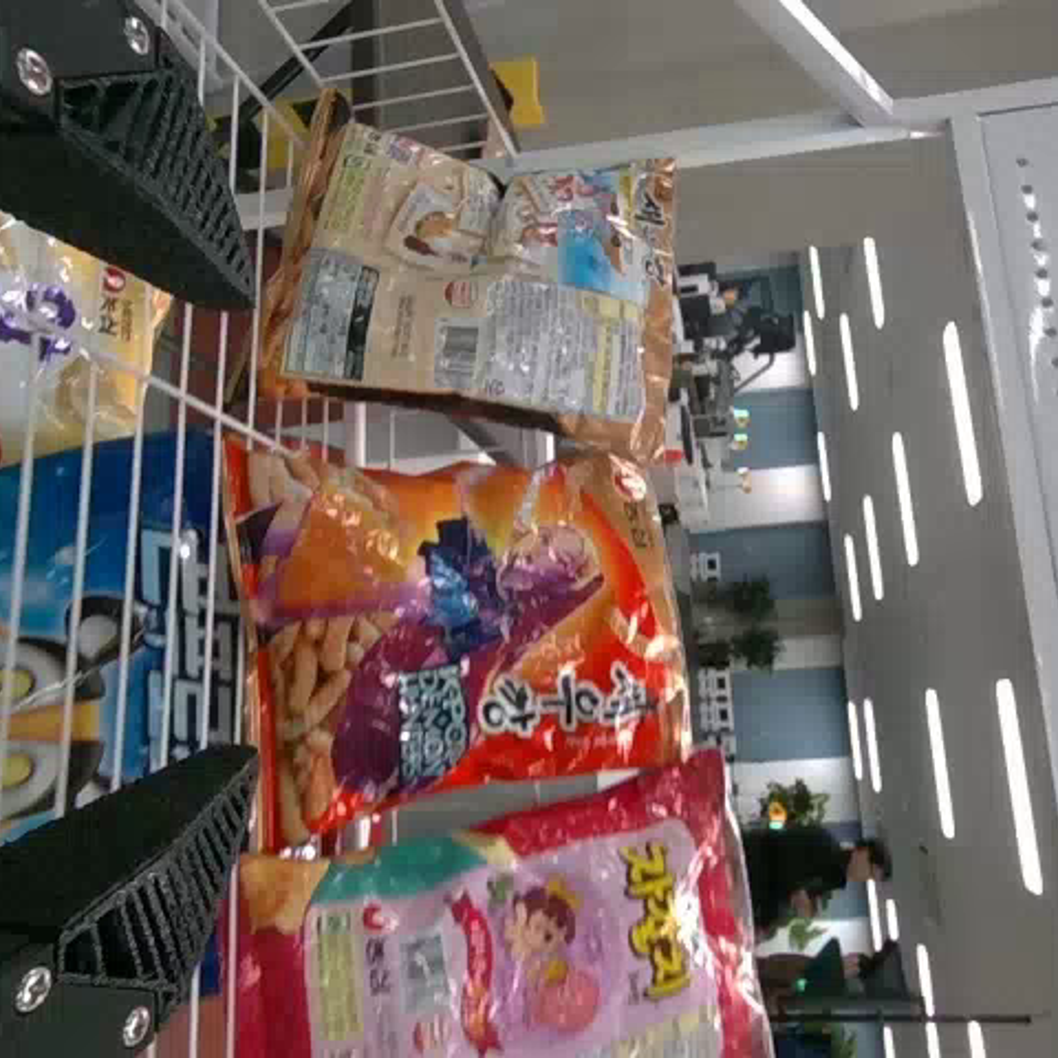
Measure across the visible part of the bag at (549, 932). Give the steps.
Actual size ≈ 22.9 cm
Edges: (234, 982), (748, 902)
Apparent size = √((748 − 234)² + (982 − 902)²) = 520 px
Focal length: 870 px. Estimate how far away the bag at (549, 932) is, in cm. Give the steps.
Depth = focal length × actual size ÷ apparent size = 870 × 22.9 ÷ 520 = 38.3 cm
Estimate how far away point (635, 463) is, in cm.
45.6
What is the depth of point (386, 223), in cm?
41.5
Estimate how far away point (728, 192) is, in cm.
206.9
